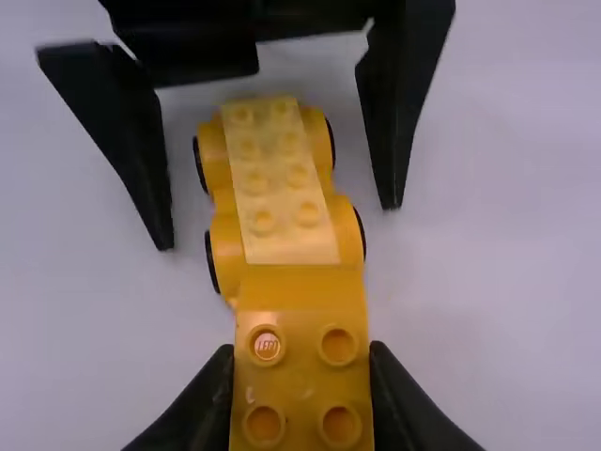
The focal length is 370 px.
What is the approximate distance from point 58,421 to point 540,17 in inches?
13.69

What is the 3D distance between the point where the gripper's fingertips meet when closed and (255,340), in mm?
17

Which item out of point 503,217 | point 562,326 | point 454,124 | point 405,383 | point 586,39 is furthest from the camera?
point 586,39

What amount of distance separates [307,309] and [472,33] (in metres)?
0.235

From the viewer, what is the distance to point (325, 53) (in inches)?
8.78

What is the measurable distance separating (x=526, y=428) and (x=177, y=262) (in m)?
0.156

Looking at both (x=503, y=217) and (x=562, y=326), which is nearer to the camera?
(x=562, y=326)

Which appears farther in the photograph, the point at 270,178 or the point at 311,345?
the point at 270,178

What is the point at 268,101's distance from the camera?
154 mm

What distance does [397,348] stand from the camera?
151mm

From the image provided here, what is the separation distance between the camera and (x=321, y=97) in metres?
0.208

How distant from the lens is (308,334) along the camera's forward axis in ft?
0.281

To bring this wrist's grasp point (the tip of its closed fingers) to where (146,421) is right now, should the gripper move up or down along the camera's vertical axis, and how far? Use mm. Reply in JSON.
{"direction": "down", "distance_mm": 37}

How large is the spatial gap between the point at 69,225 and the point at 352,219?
13.0 centimetres

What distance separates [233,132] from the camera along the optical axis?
0.147 m

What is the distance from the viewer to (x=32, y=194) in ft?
0.574

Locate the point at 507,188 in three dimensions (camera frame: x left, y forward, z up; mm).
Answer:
(-105, 186, 21)

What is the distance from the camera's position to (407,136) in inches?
5.64

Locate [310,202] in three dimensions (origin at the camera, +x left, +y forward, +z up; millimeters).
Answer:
(-3, 133, 10)

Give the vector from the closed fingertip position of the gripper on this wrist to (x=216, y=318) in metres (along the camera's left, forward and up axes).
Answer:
(0.036, 0.058, -0.002)

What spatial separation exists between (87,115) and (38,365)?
99mm

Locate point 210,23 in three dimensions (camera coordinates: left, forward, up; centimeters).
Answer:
(3.7, 14.9, 8.4)

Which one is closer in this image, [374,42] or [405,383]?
[405,383]

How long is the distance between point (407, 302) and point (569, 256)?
8.3 centimetres

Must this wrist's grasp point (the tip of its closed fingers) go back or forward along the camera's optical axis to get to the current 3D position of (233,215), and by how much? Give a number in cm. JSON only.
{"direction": "forward", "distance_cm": 4.4}

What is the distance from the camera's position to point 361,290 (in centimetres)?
9.3

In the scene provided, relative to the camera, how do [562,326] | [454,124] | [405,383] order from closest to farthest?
[405,383] → [562,326] → [454,124]
